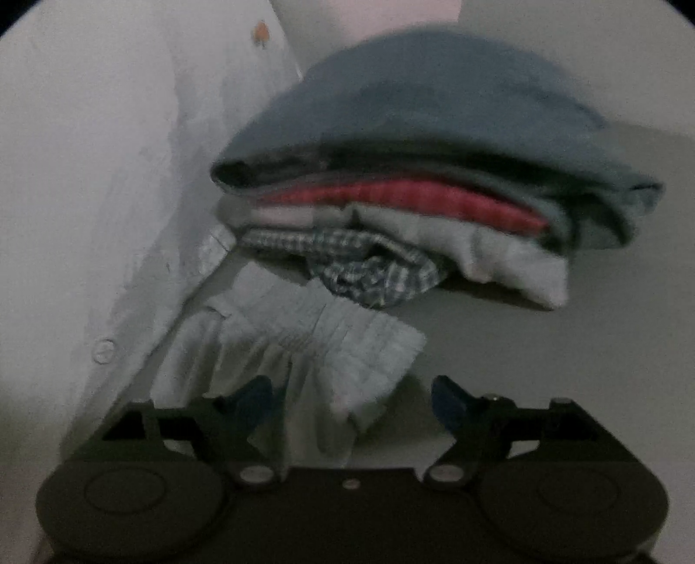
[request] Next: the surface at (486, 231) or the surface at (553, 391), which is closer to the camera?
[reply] the surface at (553, 391)
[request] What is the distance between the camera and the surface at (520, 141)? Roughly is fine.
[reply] around 5 inches
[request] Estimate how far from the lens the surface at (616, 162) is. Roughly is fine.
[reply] around 5 inches
